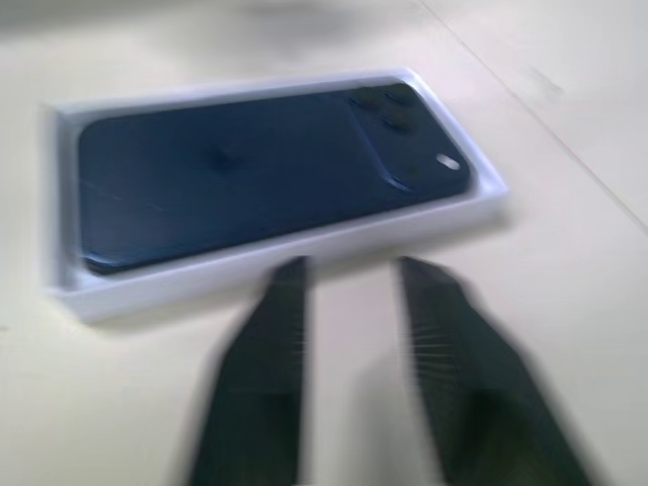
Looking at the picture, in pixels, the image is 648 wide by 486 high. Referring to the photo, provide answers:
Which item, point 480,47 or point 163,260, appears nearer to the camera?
point 163,260

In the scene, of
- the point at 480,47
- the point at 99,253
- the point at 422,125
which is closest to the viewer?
the point at 99,253

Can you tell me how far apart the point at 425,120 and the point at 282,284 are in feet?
0.451

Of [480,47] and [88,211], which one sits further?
[480,47]

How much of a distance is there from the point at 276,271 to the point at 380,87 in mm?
141

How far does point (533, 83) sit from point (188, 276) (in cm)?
24.7

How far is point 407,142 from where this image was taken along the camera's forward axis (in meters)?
0.178

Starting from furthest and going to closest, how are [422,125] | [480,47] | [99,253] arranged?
[480,47], [422,125], [99,253]

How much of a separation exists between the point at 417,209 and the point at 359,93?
2.65 inches

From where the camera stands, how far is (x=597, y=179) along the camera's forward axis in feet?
0.687

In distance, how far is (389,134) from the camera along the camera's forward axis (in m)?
0.179

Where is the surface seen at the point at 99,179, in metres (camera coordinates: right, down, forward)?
(-0.076, -0.022, 0.138)

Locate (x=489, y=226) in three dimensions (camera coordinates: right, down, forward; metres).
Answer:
(0.076, -0.007, 0.177)

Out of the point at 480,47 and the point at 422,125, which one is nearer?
the point at 422,125

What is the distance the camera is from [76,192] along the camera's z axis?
13.4 cm

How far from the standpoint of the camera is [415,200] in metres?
0.161

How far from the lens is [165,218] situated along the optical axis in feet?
0.436

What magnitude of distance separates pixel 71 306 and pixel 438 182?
0.461ft

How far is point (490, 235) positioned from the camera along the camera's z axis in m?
0.175

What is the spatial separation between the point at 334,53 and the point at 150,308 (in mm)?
186

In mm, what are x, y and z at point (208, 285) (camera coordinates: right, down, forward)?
(-36, 14, 131)

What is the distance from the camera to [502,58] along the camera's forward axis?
0.267m

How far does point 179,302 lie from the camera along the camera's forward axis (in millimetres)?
132
